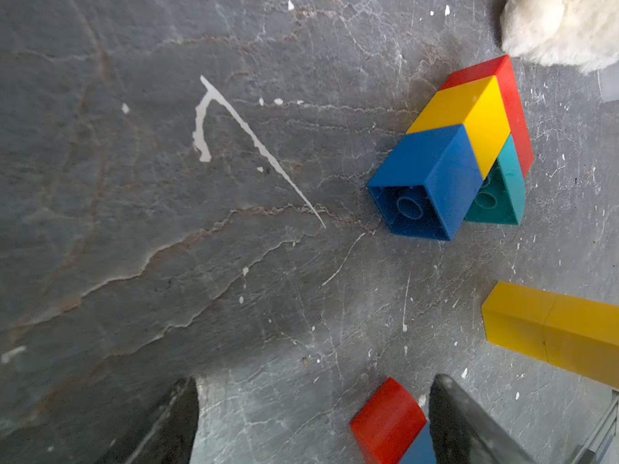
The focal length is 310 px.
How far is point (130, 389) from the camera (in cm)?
9.3
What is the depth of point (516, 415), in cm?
28.3
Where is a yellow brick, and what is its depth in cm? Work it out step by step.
Pixel: (468, 104)
Endpoints: (434, 94), (506, 138)
Size in the image = √((506 - 434)² + (138 - 94)²) = 84 px
True size ≈ 4.3 cm
Distance = focal length × true size / size in the image = 310 × 4.3 / 84 = 15.9 cm
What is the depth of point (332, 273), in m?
0.138
